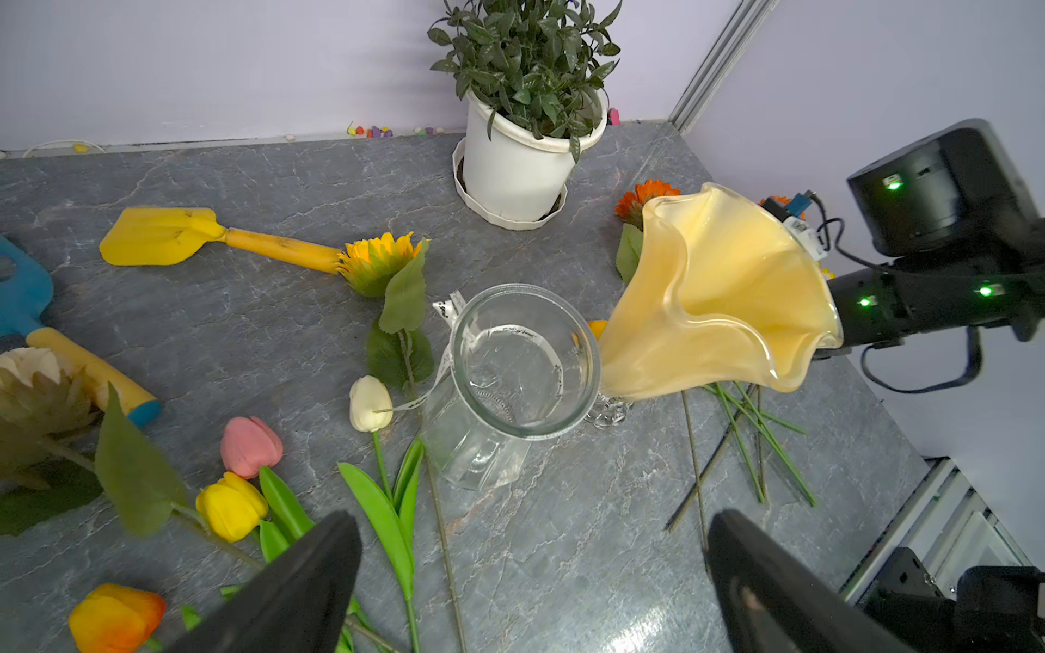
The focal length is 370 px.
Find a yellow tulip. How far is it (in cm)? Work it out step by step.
Pixel: (230, 504)
Edges: (214, 484), (250, 530)
Span in pixels = sqrt((250 - 214)^2 + (530 - 484)^2) = 58 px
Actual span ≈ 4.0 cm
Depth = focal length * actual span / span in pixels = 370 * 4.0 / 58 = 25.5 cm
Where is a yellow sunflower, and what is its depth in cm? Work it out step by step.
Pixel: (372, 259)
Edges: (351, 286), (392, 236)
Span in pixels = sqrt((392 - 351)^2 + (286 - 236)^2) = 65 px
Actual span ≈ 6.2 cm
Depth = focal length * actual span / span in pixels = 370 * 6.2 / 65 = 35.3 cm
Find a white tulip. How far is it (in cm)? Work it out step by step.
Pixel: (368, 395)
Edges: (350, 404), (391, 403)
Span in pixels = sqrt((391 - 350)^2 + (404 - 403)^2) = 41 px
Actual span ≈ 3.4 cm
Depth = focal length * actual span / span in pixels = 370 * 3.4 / 41 = 30.7 cm
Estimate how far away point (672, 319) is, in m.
0.222
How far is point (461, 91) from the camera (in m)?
0.353
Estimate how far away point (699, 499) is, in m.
0.398
